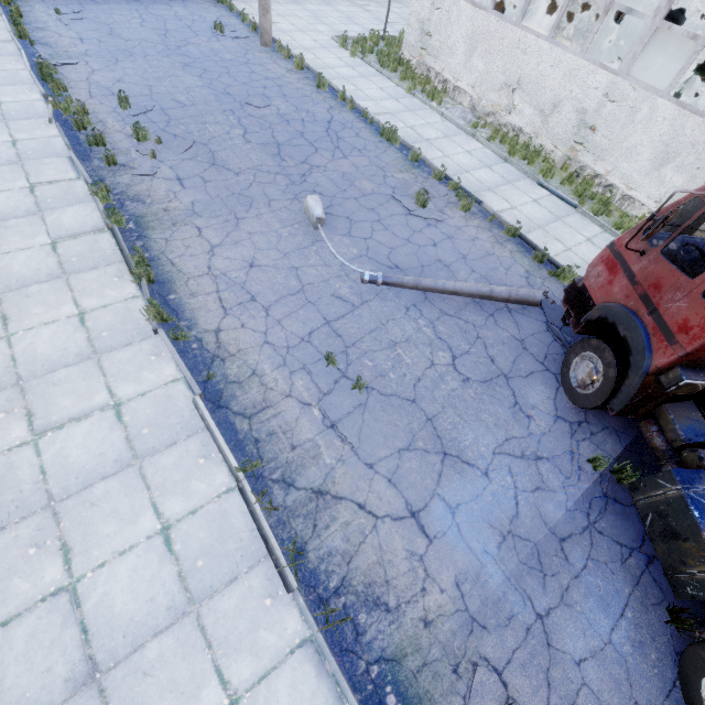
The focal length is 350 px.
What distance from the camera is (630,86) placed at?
10.2 m

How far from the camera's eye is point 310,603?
4.30 metres

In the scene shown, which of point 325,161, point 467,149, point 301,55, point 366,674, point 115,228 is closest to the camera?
point 366,674

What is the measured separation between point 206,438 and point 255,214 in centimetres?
550

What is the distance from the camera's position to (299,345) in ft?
21.0

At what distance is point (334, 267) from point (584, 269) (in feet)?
21.8

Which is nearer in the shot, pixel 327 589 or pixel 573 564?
pixel 327 589

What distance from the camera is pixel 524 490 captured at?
5547mm

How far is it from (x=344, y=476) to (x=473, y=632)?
8.09ft

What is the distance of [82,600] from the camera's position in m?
3.97

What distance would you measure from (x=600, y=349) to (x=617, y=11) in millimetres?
28851

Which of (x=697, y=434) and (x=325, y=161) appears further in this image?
(x=325, y=161)

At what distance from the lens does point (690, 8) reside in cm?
1352

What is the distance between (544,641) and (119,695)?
16.1ft

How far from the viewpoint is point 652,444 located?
5.29 metres

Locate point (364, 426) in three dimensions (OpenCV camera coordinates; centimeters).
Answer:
(19, 121, 571)

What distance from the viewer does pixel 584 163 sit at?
11812 millimetres

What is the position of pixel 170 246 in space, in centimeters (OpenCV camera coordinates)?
(-376, -219, 728)

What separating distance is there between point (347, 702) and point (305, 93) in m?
15.8

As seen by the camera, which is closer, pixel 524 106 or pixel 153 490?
pixel 153 490

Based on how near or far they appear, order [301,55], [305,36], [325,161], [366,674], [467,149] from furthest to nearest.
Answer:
[305,36] → [301,55] → [467,149] → [325,161] → [366,674]

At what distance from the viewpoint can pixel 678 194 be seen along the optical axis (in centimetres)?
1025

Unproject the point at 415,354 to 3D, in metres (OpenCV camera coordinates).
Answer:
(1.21, 0.03, 6.73)
